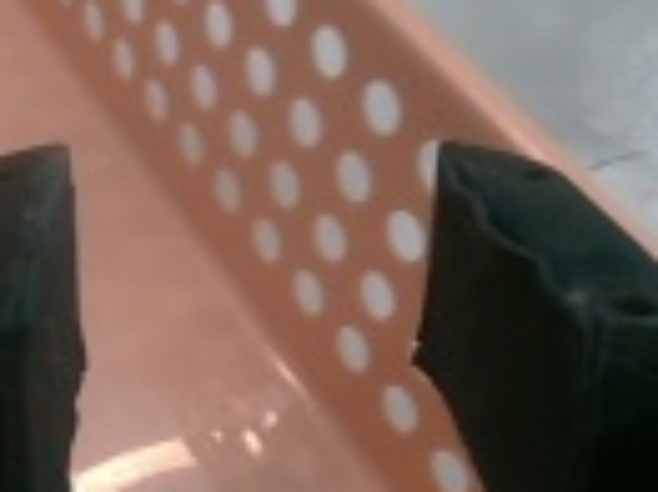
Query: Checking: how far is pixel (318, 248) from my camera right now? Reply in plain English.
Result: Looks like 20.6 cm.
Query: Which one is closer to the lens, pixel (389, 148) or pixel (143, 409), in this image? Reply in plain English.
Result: It's pixel (389, 148).
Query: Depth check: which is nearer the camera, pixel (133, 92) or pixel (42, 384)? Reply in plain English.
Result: Pixel (42, 384), it seems.
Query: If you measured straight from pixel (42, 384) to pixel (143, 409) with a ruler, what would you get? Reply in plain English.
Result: Somewhere around 12.7 cm.
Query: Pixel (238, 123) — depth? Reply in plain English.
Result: Around 21.6 cm.
